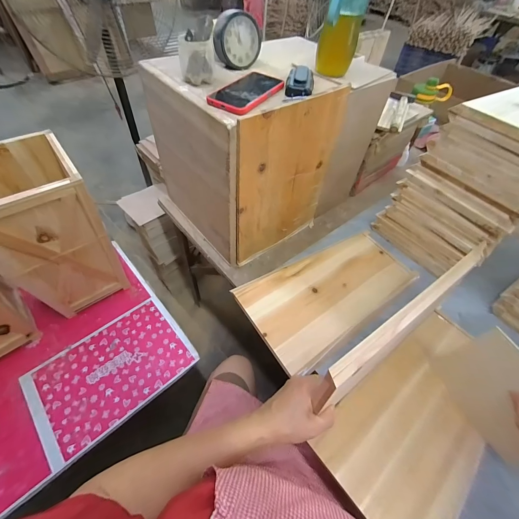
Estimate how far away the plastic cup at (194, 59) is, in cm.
49.9
